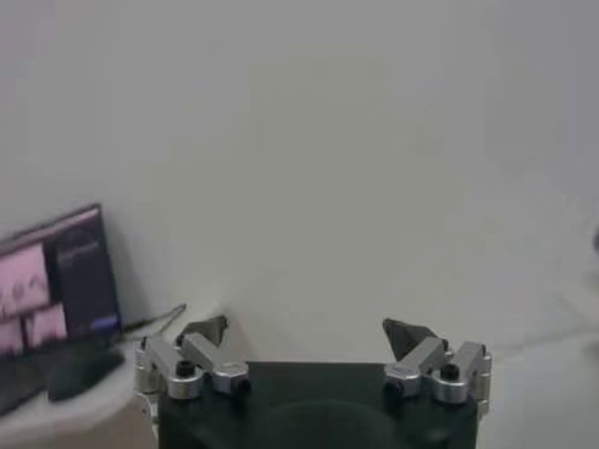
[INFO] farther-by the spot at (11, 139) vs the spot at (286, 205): 12.2 cm
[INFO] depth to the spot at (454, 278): 66.1 cm
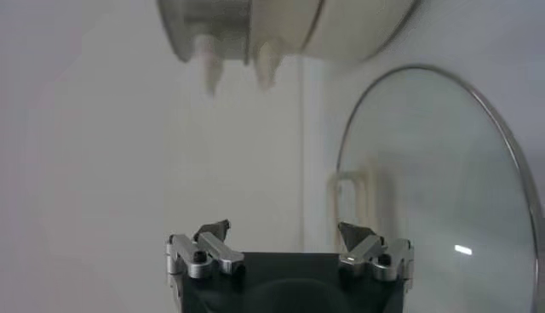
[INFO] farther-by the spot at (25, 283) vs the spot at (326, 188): 9.8 cm
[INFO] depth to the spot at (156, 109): 60.5 cm
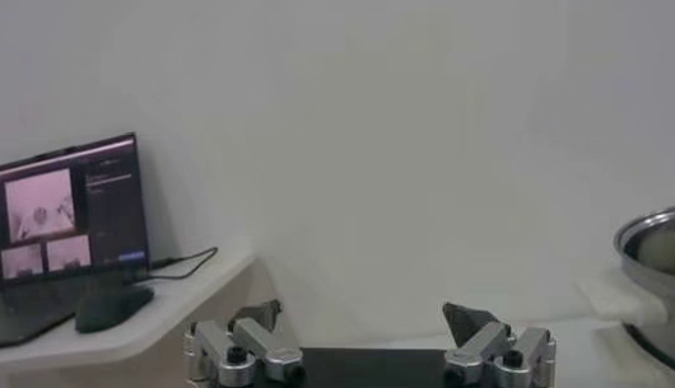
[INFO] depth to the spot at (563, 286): 67.4 cm
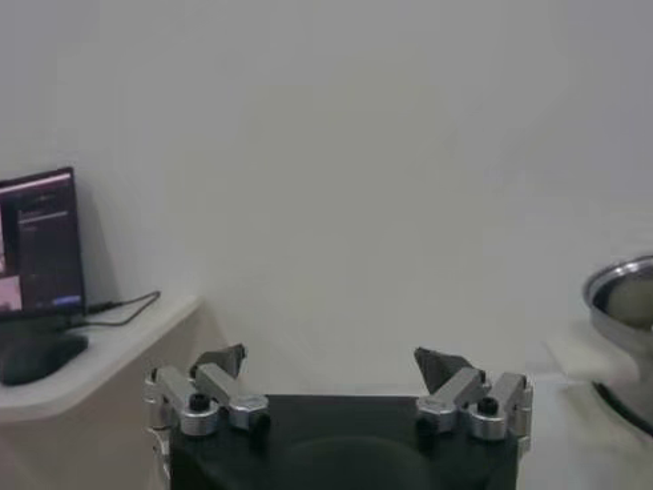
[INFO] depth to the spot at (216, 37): 70.5 cm
